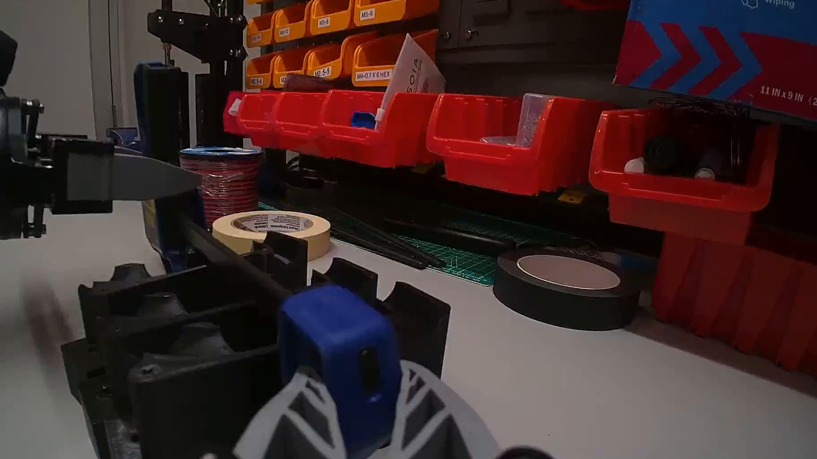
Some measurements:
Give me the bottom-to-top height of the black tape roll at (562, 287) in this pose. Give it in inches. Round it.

roughly 1 in

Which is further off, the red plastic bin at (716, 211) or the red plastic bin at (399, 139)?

the red plastic bin at (399, 139)

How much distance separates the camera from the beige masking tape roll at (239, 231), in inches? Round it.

roughly 15 in

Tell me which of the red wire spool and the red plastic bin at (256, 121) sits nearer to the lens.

the red wire spool

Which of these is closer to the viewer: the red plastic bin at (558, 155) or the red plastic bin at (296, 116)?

the red plastic bin at (558, 155)

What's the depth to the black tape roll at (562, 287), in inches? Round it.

roughly 12 in

